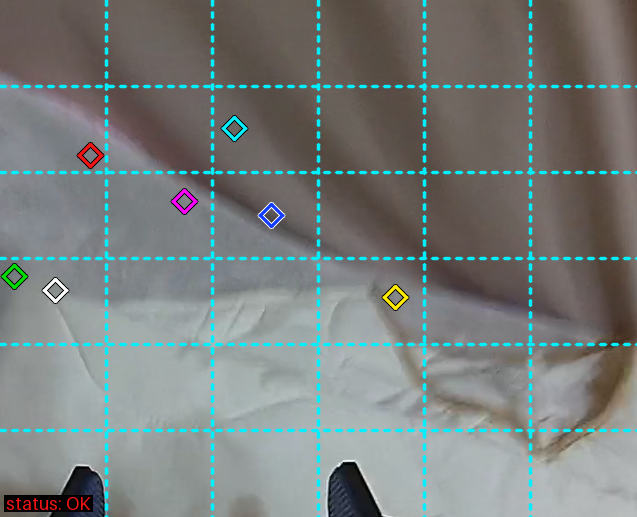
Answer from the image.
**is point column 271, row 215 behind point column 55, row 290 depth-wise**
Yes

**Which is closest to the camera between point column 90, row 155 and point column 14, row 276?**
Point column 14, row 276

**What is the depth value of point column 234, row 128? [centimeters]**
30.7 centimetres

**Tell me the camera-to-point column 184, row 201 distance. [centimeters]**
31.1 centimetres

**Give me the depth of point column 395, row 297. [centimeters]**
35.3 centimetres

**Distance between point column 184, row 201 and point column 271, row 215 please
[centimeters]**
5.7 centimetres

